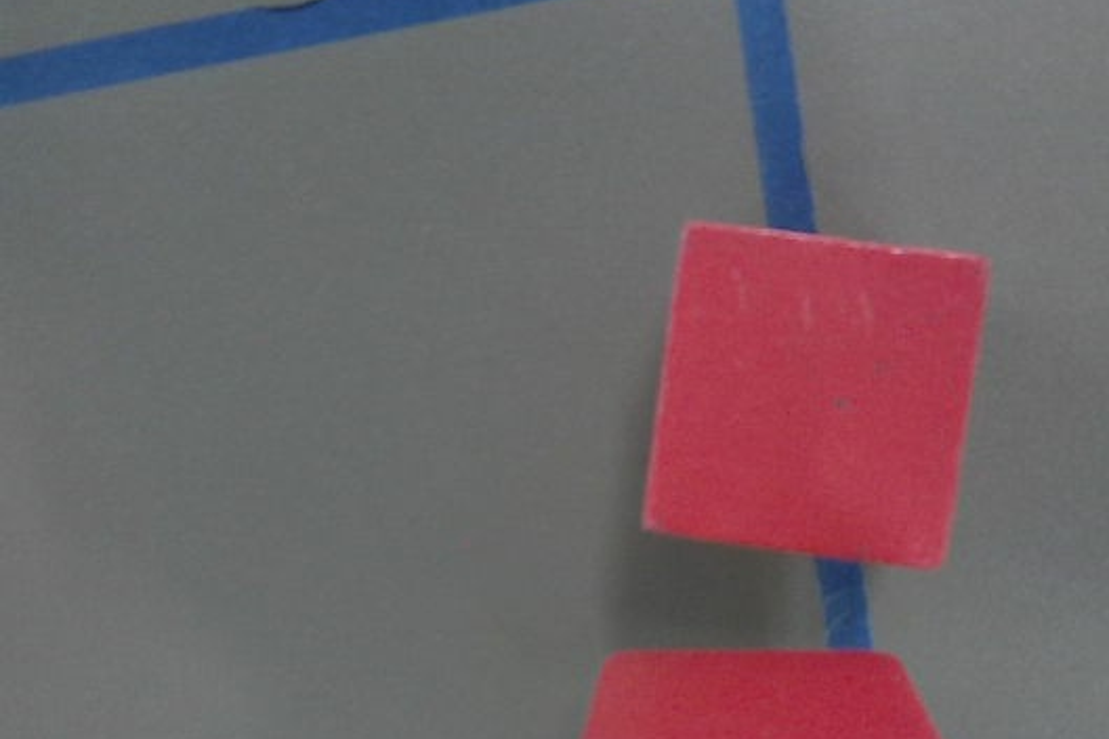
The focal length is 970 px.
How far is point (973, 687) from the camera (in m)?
0.210
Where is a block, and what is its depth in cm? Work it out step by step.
Position in the image: (820, 360)
Edges: (794, 550), (836, 240)
Size in pixels = √((836 − 794)² + (550 − 240)²) = 313 px
Actual size ≈ 5.0 cm
Depth = focal length × actual size ÷ size in pixels = 970 × 5.0 ÷ 313 = 15.5 cm
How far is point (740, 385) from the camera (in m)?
0.156
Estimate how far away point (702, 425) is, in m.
0.158
